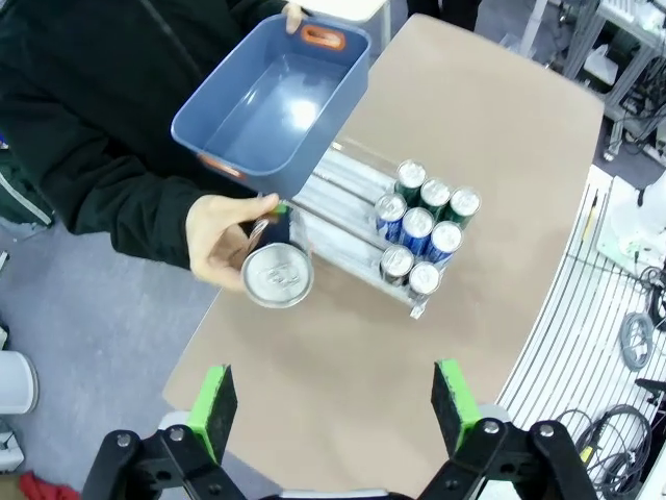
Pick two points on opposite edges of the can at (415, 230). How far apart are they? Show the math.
Physical span ≈ 4.6 cm
Opposite edges: (402, 226), (429, 235)
Apparent span = sqrt((429 - 402)^2 + (235 - 226)^2) = 28 px
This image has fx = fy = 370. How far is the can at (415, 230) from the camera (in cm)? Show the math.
Distance from the camera = focal length * physical span / apparent span = 370 * 4.6 / 28 = 60.8 cm
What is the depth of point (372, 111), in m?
0.83
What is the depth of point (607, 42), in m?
1.49
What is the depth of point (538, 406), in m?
0.74
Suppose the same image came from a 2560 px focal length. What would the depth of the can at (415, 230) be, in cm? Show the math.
Distance from the camera = focal length * physical span / apparent span = 2560 * 4.6 / 28 = 420.6 cm
